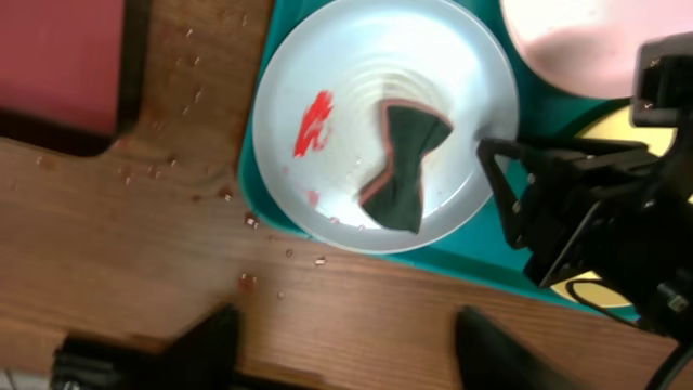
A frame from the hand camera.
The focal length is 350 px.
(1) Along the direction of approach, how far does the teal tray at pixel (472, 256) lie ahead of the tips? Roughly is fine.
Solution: 186 mm.
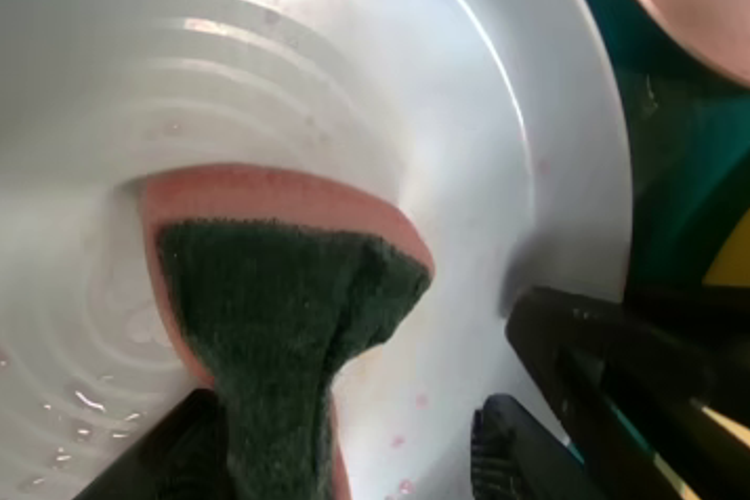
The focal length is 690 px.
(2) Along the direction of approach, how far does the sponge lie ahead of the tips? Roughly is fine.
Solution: 19 mm.
